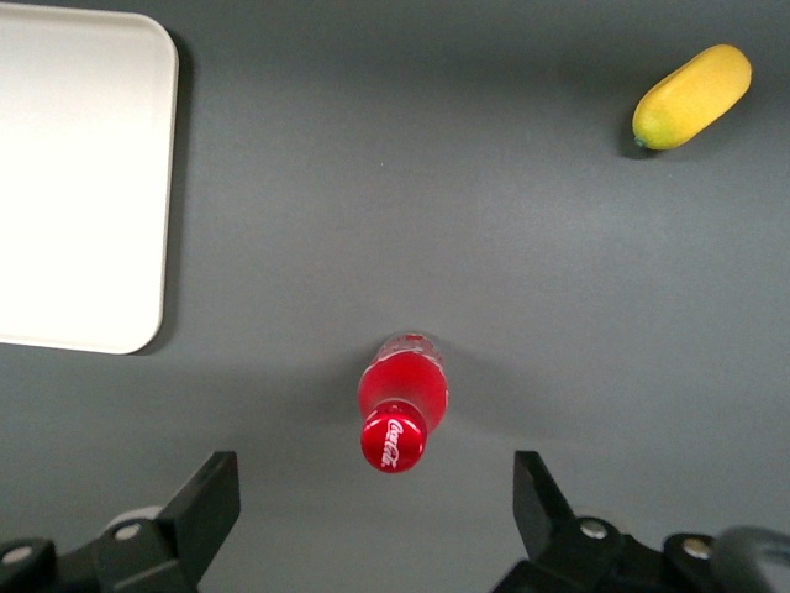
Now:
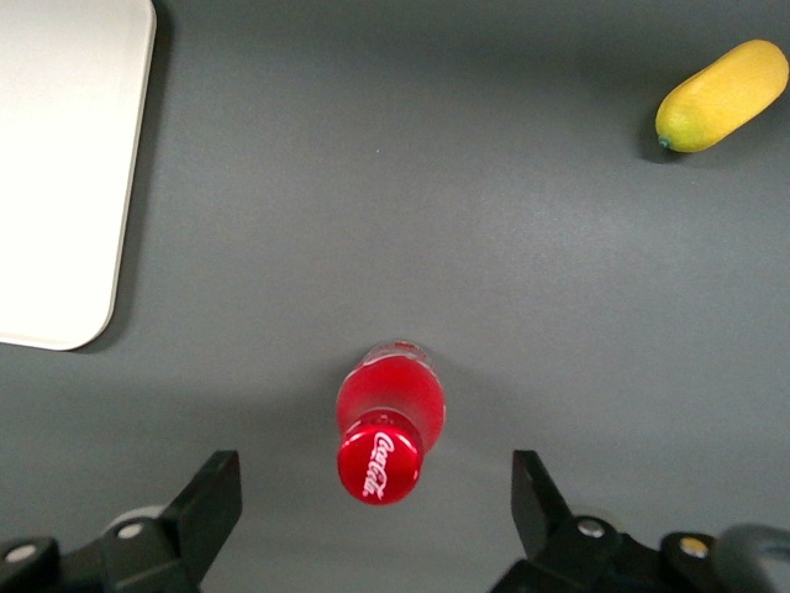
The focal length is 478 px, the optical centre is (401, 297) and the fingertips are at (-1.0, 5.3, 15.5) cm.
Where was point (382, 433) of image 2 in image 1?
[393, 420]
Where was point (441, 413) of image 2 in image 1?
[444, 398]
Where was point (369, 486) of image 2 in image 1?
[386, 459]
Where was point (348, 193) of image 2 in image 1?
[358, 203]
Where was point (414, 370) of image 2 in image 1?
[420, 364]
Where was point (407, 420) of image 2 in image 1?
[414, 408]
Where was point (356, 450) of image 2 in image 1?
[374, 432]
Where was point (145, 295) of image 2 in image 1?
[188, 303]
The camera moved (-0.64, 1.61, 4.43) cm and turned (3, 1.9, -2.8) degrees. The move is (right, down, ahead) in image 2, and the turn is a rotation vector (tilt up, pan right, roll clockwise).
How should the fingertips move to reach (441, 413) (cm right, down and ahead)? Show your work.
Match in image 1: (444, 398)
Lens distortion: small
With the camera's turn undone = (444, 398) rotated by (-3, -1.9, 2.8) degrees = (423, 426)
Shift in x = 423 - 441 = -18 px
Pixels from centre = 423 - 401 = 22 px
Depth = (focal length * move right - pixels from centre * move ahead) / shift = (478 * (-0.64) - 22 * 4.43) / (-18) = (-305.92 - 97.46) / (-18) = -403.38 / (-18) = 22.4 cm
Right of the camera = (x - centre x) * depth / focal length = (441 - 401) * 22.4 / 478 = 1.9 cm
Down from the camera = (y - centre y) * depth / focal length = (413 - 297) * 22.4 / 478 = 5.4 cm
From the fingertips = (right, down, depth) - fingertips = (1.9, 5.4, 22.4) - (-1.0, 5.3, 15.5) = (2.9, 0.1, 6.9) cm
If I closed now, would that point be between the fingertips? no
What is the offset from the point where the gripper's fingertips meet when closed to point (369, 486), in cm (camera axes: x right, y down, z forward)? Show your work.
Match in image 1: (386, 459)
Lens distortion: small
With the camera's turn undone = (386, 459) rotated by (-3, -1.9, 2.8) degrees = (361, 486)
Shift in x = 361 - 369 = -8 px, too small to triangulate
Estimated depth ~ 15.0 cm
Right of the camera = (x - centre x) * depth / focal length = (369 - 401) * 15.0 / 478 = -1.0 cm
Down from the camera = (y - centre y) * depth / focal length = (486 - 297) * 15.0 / 478 = 5.9 cm
From the fingertips = (right, down, depth) - fingertips = (-1.0, 5.9, 15.0) - (-1.0, 5.3, 15.5) = (0.0, 0.6, -0.5) cm
If I closed now, would that point be between the fingertips? yes
